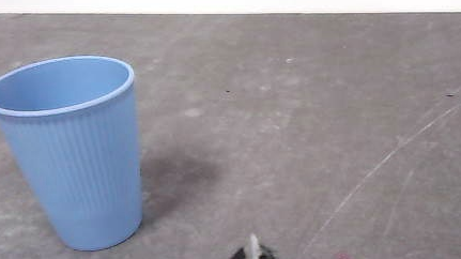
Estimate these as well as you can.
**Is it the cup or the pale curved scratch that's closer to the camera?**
cup

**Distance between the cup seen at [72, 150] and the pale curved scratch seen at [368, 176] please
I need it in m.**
0.214

